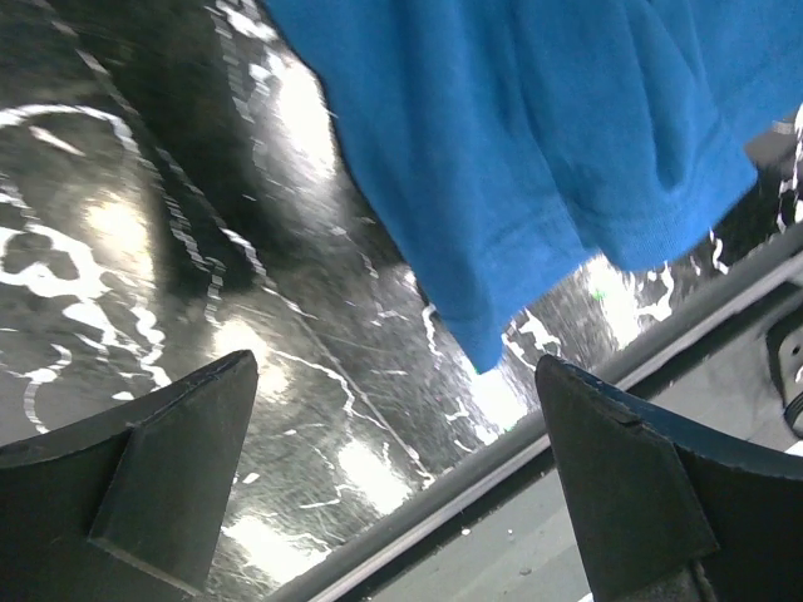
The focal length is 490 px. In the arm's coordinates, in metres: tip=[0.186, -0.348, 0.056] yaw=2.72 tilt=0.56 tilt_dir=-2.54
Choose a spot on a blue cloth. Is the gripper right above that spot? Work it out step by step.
Blue cloth: pixel (522, 137)
Going straight down, the gripper lands at: (361, 312)
Error right in the picture ≈ 0.056 m
Error up in the picture ≈ 0.065 m
Picture right, in the arm's axes = (cos(yaw), sin(yaw)) = (cos(2.72), sin(2.72)) = (-0.912, 0.409)
Picture up, in the arm's axes = (-sin(yaw), cos(yaw)) = (-0.409, -0.912)
Move = error right × picture right + error up × picture up = 0.056 × (-0.912, 0.409) + 0.065 × (-0.409, -0.912) = (-0.078, -0.036) m
Target = tip + move = (0.186, -0.348) + (-0.078, -0.036) = (0.108, -0.384) m
Distance to move = √((-0.078)² + (-0.036)²) = 0.086 m
Lined up (within 0.02 m)? 0.086 ≥ 0.02, so no
